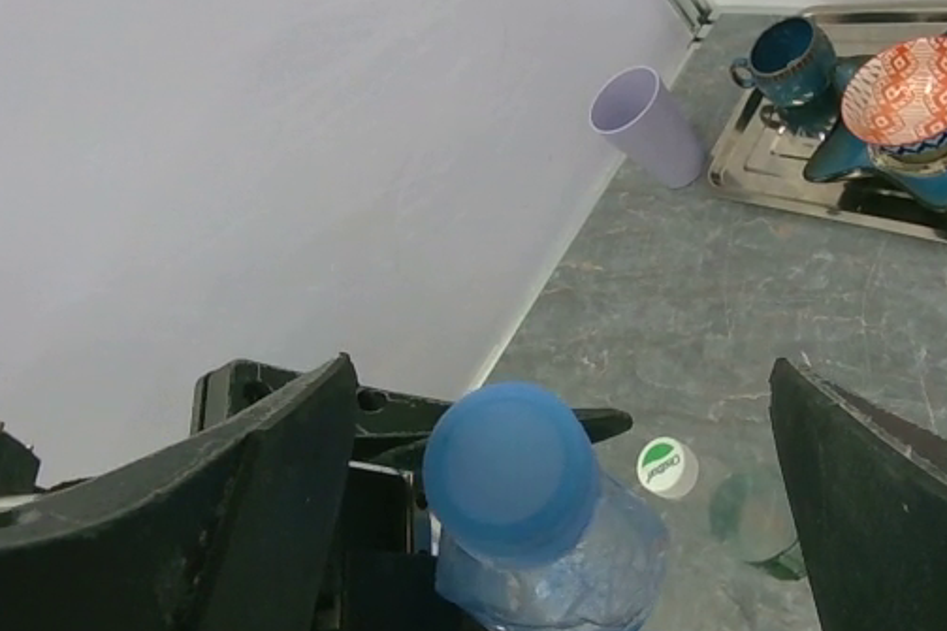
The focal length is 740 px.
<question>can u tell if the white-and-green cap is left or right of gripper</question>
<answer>right</answer>
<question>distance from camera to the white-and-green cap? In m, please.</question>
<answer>0.412</answer>
